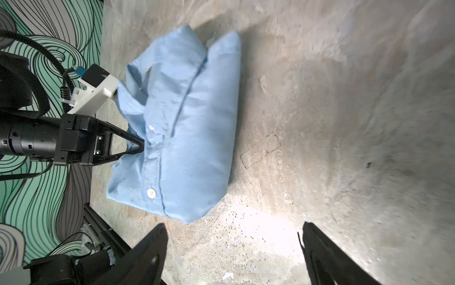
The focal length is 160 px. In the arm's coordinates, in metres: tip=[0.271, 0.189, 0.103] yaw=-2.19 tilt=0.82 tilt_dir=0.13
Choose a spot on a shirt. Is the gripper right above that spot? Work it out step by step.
Shirt: pixel (187, 123)
Spot straight below the gripper: (285, 197)
Error right in the image: about -0.080 m
Error up in the image: about 0.074 m
Image right, in the arm's axes = (cos(yaw), sin(yaw)) = (cos(-2.19), sin(-2.19)) = (-0.580, -0.814)
Image up, in the arm's axes = (-sin(yaw), cos(yaw)) = (0.814, -0.580)
Move = error right * image right + error up * image up = -0.080 * (-0.580, -0.814) + 0.074 * (0.814, -0.580) = (0.107, 0.022) m
Goal = tip + move = (0.271, 0.189) + (0.107, 0.022) = (0.378, 0.211) m
Distance to move = sqrt(0.107^2 + 0.022^2) = 0.109 m
Lined up (within 0.02 m)? 0.109 >= 0.02, so no
